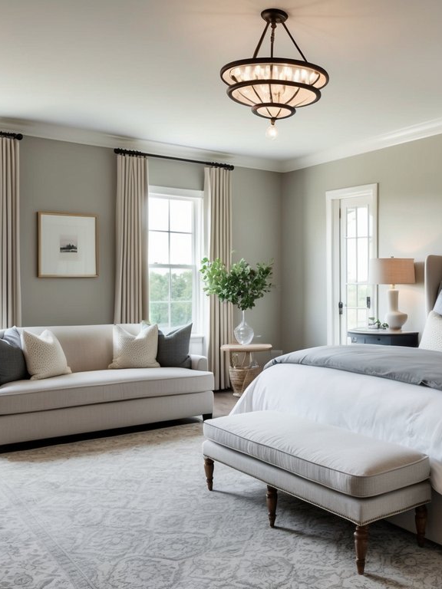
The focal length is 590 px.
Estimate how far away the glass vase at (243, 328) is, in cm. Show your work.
Opposite edges: (240, 311), (252, 340)
True size: about 33.7 cm
Size in pixels = sqrt((252 - 240)^2 + (340 - 311)^2) = 31 px
Depth = focal length * true size / size in pixels = 590 * 33.7 / 31 = 641.4 cm
